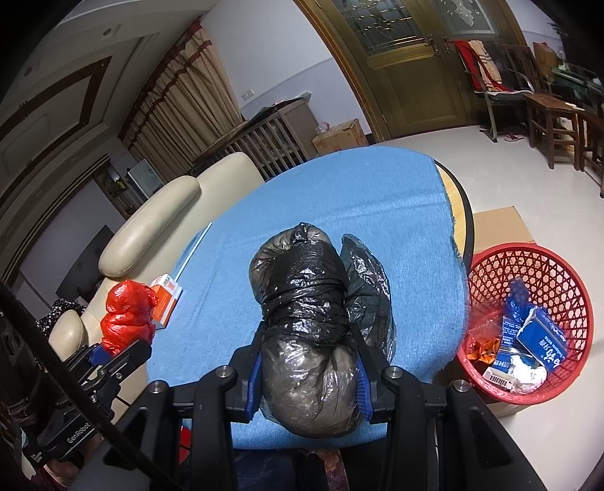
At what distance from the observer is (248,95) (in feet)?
7.422

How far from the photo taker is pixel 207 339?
0.381 metres

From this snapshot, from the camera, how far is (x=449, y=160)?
144.7 centimetres

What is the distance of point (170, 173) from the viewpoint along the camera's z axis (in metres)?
3.527

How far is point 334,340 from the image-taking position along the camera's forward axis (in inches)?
3.87

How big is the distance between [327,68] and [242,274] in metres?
2.513

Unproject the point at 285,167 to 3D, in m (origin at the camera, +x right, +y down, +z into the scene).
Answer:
(-0.217, -1.018, 2.261)

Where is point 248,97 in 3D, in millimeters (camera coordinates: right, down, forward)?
(-717, -2102, 2284)

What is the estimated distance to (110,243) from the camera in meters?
0.607

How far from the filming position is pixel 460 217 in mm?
280

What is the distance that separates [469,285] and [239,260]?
0.469 m

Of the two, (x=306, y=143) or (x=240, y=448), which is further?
(x=306, y=143)

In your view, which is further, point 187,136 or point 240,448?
point 187,136

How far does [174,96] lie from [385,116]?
2931mm

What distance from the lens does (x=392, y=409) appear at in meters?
0.060

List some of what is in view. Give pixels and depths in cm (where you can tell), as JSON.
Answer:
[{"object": "red bag", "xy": [128, 312], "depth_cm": 14.8}, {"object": "flat cardboard sheet", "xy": [498, 227], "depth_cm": 39.8}, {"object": "wrapped black plastic bag", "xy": [302, 303], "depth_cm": 10.8}, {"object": "red mesh basket", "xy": [487, 271]}]

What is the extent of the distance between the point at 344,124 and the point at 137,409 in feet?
8.749

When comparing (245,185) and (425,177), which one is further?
(245,185)
